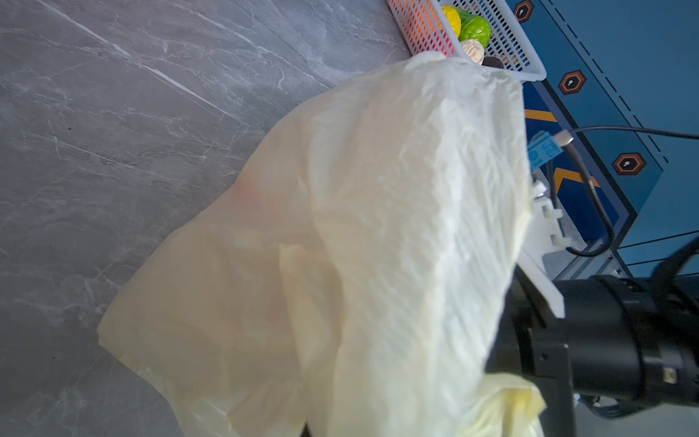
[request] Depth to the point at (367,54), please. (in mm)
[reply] 482 mm
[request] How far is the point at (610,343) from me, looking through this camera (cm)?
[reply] 12.6 cm
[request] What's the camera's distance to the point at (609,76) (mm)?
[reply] 527 mm
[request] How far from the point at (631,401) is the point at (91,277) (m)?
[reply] 0.377 m
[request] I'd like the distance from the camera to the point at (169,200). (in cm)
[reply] 26.2 cm
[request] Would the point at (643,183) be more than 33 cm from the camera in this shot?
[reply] yes
